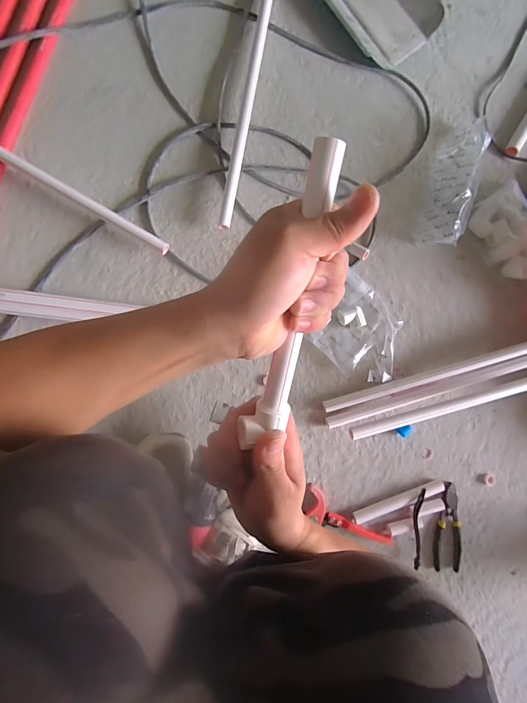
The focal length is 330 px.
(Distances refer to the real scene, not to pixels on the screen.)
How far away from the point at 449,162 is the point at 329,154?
564 millimetres

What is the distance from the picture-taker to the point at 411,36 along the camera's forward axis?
641 millimetres

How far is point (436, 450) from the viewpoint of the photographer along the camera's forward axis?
637 mm

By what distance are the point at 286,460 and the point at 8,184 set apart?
0.646 meters

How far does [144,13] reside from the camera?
596 mm

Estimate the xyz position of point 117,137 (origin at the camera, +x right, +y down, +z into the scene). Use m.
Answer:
(-0.256, -0.376, 0.586)

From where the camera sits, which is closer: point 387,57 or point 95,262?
point 95,262

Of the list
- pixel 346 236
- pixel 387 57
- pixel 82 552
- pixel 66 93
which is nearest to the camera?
pixel 82 552

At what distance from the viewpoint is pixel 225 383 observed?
1.965 ft

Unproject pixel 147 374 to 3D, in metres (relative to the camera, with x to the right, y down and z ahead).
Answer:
(-0.082, 0.016, 0.236)

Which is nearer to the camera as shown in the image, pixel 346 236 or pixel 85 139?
pixel 346 236

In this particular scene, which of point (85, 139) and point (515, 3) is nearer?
point (85, 139)

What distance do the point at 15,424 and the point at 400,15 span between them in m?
0.904

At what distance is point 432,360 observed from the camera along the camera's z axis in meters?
0.629

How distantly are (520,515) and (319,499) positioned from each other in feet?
1.358

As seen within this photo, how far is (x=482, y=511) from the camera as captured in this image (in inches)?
25.11

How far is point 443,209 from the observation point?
0.584m

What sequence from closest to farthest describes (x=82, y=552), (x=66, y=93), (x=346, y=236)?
1. (x=82, y=552)
2. (x=346, y=236)
3. (x=66, y=93)

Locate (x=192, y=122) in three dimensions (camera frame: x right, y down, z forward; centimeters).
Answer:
(-12.8, -41.3, 60.1)

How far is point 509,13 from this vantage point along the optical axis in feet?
2.243

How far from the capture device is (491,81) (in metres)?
0.671

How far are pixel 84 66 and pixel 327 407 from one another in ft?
2.395

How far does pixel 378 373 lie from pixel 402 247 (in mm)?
253
